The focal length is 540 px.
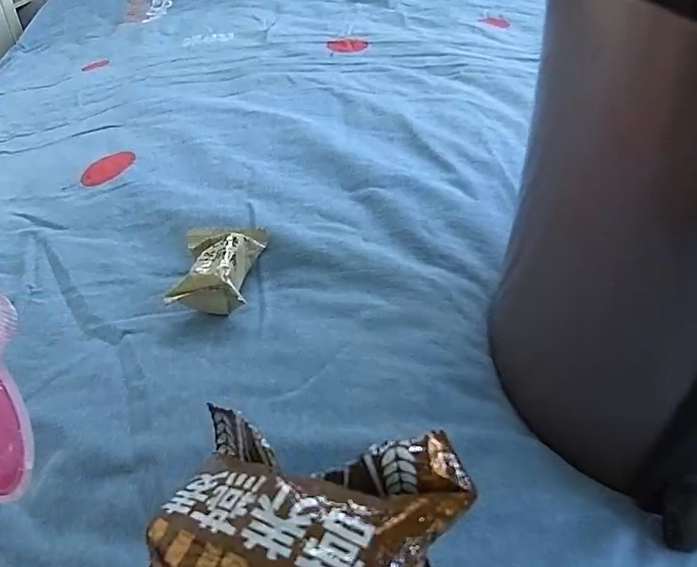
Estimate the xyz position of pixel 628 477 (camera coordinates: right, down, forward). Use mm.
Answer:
(101, 62, 164)

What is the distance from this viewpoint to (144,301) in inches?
9.84

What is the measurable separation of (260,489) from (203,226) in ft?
0.720

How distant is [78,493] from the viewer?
0.567 ft

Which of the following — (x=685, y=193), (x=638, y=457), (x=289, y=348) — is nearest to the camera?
(x=685, y=193)

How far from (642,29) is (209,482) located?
0.134m

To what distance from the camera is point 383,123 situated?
36.3cm

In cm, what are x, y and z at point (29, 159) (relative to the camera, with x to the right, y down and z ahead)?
(-28.1, -12.7, 42.6)

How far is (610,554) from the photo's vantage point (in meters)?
0.146

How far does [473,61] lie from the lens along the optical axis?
1.559 feet

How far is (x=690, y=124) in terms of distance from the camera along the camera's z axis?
0.103m

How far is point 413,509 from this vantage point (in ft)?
0.289

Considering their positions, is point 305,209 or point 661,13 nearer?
point 661,13

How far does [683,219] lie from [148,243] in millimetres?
255

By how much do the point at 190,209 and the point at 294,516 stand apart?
24.9 cm

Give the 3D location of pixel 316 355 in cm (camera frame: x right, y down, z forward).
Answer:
(-1.3, 2.9, 21.5)

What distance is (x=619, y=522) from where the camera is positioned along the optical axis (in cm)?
15.5

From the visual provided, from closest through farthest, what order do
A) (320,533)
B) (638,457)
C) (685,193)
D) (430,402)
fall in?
(320,533) → (685,193) → (638,457) → (430,402)

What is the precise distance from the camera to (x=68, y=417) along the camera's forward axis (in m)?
0.200

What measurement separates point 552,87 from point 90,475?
208 mm

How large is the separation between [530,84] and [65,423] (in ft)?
1.405

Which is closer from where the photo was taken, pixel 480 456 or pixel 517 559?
pixel 517 559
